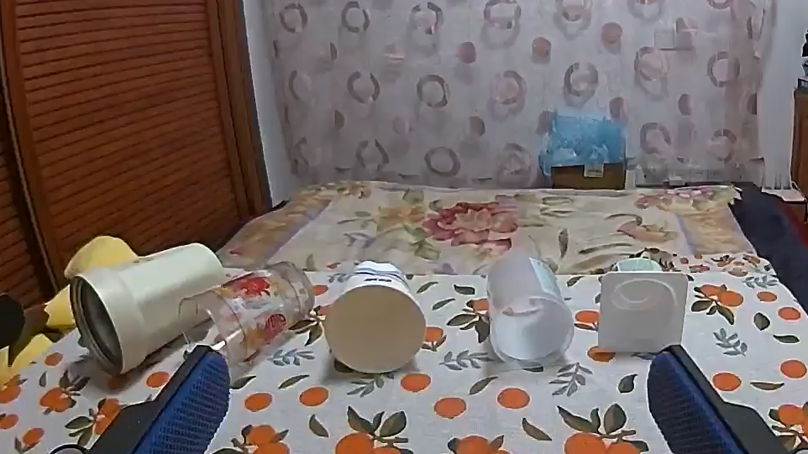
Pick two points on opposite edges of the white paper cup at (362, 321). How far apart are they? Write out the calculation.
True size ≈ 7.1 cm
Opposite edges: (323, 333), (418, 304)
Apparent size = √((418 − 323)² + (333 − 304)²) = 99 px
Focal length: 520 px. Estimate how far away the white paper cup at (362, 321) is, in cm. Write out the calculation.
Depth = focal length × true size / apparent size = 520 × 7.1 / 99 = 37.3 cm
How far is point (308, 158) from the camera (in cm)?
250.8
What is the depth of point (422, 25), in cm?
218.5
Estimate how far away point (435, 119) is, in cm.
231.2
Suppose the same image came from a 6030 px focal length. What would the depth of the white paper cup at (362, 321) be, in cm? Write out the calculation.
Depth = focal length × true size / apparent size = 6030 × 7.1 / 99 = 432.5 cm
